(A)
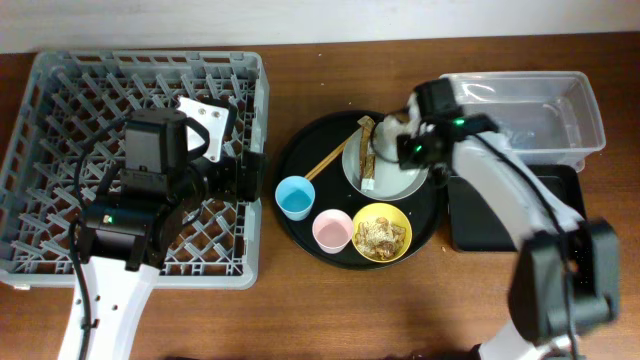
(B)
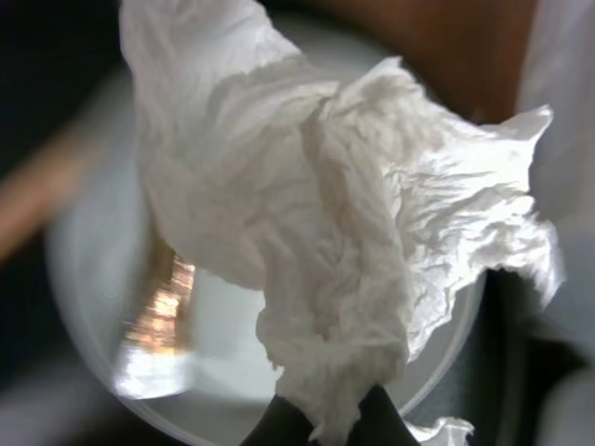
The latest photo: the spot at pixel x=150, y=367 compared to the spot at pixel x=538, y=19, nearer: The spot at pixel x=538, y=19
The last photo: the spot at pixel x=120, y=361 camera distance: 179 mm
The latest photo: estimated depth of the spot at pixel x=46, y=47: 184 mm
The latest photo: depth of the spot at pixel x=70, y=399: 199 mm
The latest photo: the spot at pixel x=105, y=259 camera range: 185 mm
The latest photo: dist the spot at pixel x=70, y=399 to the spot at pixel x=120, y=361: 45 mm
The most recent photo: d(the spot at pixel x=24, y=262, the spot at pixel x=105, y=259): 44 mm
